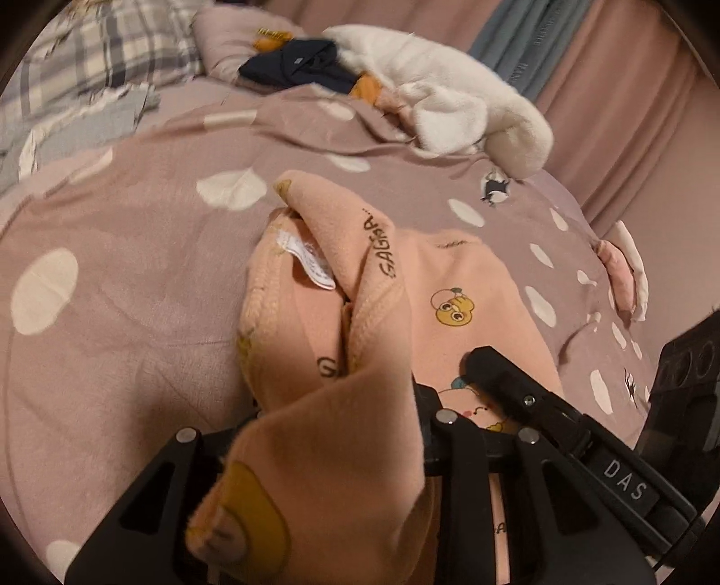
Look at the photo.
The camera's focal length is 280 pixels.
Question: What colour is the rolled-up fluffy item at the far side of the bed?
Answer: The rolled-up fluffy item is white.

Question: Report the depth value at the spot near (454,288). I need it in millimeters. Roughly is fine.
Answer: 154

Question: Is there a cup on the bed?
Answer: No, there isn't one

Question: Distance from camera to the dotted bedspread near (135,252): does it exceed 300mm?
Answer: No

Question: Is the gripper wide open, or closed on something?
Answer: Closed on some fabric

